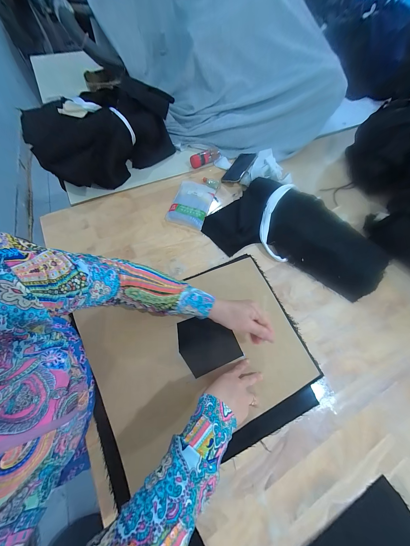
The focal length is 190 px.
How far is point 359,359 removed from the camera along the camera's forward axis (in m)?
0.426

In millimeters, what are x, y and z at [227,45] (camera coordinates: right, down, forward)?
(66, -658, 546)

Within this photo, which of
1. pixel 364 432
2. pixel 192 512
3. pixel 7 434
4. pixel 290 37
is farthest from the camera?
pixel 290 37

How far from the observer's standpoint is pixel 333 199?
0.660 m

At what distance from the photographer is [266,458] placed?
0.342 metres

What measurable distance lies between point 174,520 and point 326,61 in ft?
3.581

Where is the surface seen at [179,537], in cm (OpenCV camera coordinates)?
(-2.6, 26.6, 19.0)

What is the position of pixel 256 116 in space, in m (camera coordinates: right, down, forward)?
(0.183, -0.557, 0.672)

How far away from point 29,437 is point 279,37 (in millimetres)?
1108

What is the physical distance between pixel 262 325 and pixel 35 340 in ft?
1.075

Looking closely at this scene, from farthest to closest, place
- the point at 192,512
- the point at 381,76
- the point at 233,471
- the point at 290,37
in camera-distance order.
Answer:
1. the point at 381,76
2. the point at 290,37
3. the point at 233,471
4. the point at 192,512

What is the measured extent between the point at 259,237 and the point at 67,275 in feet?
1.474

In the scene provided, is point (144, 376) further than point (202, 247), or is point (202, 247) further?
point (202, 247)

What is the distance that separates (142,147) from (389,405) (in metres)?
0.935

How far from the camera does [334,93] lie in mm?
659

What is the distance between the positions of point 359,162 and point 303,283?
1.913 feet

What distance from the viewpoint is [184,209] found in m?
0.565

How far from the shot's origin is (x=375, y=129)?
64.9cm

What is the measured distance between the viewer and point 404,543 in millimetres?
301

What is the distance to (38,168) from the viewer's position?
154.7 cm

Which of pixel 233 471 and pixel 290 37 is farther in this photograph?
pixel 290 37

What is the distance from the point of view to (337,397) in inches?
15.52

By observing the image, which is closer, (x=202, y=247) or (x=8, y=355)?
(x=8, y=355)
